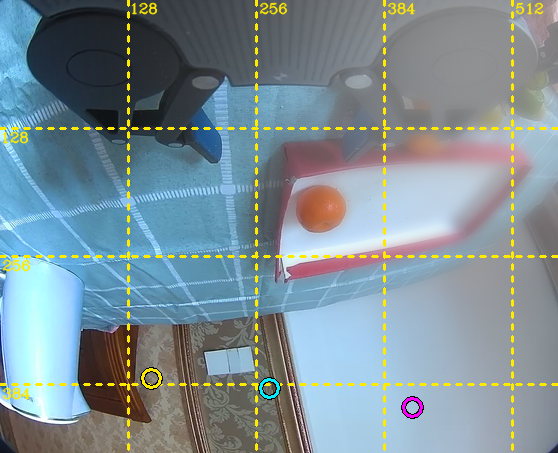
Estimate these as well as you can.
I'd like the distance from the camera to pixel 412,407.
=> 64.6 cm
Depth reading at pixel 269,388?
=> 71.0 cm
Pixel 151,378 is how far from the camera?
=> 81.6 cm
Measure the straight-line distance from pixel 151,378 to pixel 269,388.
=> 51.1 cm
